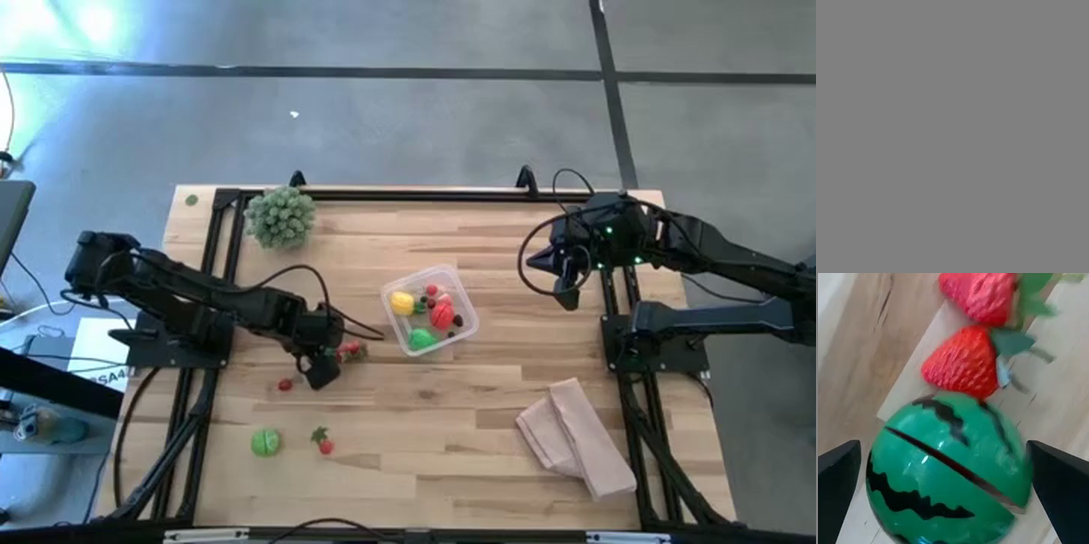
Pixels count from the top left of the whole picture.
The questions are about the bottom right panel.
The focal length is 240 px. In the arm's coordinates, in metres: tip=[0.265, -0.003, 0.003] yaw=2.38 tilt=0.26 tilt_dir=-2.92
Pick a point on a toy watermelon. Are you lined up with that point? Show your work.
Toy watermelon: at (947, 465)
Going straight down, the gripper lands at: (949, 453)
Offset right in the picture ~ -0.009 m
Offset up in the picture ~ 0.008 m (measured in the arm's xy plane; from this camera angle, the point appears below the landing spot)
Picture right, in the arm's axes = (cos(yaw), sin(yaw)) = (cos(2.38), sin(2.38)) = (-0.724, 0.690)
Picture up, in the arm's axes = (-sin(yaw), cos(yaw)) = (-0.690, -0.724)
Move = offset right * picture right + offset up * picture up = -0.009 * (-0.724, 0.690) + 0.008 * (-0.690, -0.724) = (0.001, -0.012) m
Goal = tip + move = (0.265, -0.003) + (0.001, -0.012) = (0.266, -0.015) m
Distance to move = sqrt(0.001**2 + (-0.012)**2) = 0.012 m
Lined up (within 0.02 m)? 0.012 < 0.02, so yes
